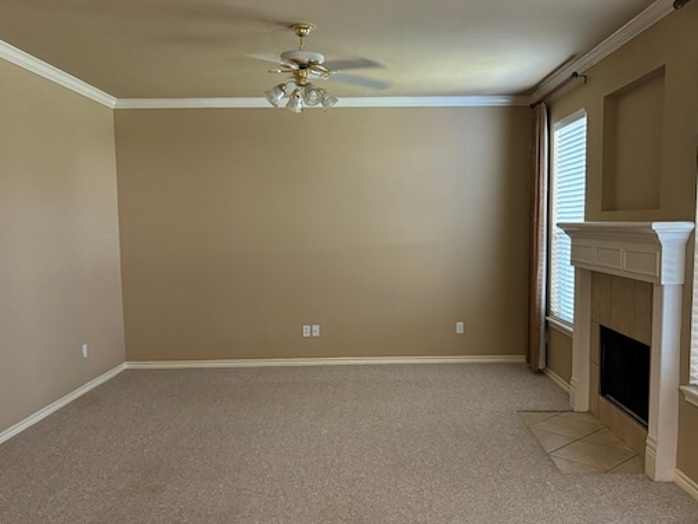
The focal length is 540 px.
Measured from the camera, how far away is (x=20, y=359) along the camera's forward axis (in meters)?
4.09

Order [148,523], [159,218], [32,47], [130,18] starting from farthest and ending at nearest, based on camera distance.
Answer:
1. [159,218]
2. [32,47]
3. [130,18]
4. [148,523]

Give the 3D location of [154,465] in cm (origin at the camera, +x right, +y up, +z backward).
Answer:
(-120, -126, -342)

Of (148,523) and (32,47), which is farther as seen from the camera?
(32,47)

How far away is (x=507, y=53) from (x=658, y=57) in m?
1.14

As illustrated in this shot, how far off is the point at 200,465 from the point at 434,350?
2.95 meters

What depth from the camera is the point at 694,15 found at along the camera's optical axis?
2.76m

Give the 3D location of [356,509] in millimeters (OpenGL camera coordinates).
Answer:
(42, -1277, -2777)

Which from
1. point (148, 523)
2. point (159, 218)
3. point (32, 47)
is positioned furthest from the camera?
point (159, 218)

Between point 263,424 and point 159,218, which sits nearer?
point 263,424

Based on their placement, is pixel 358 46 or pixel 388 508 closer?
pixel 388 508

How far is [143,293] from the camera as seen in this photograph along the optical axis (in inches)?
228

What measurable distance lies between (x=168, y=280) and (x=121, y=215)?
31.8 inches

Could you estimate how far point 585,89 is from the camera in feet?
13.6

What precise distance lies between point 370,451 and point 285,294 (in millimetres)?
2526

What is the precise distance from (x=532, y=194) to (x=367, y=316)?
81.0 inches

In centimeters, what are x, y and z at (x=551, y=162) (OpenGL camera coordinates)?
(189, 92, -499)

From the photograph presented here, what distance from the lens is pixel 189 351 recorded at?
19.1ft

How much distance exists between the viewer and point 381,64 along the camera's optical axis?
4304 millimetres

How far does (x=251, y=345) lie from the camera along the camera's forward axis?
5780mm

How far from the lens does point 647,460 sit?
9.98 feet

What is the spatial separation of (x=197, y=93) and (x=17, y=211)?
2004 mm

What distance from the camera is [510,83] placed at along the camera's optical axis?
4.92m
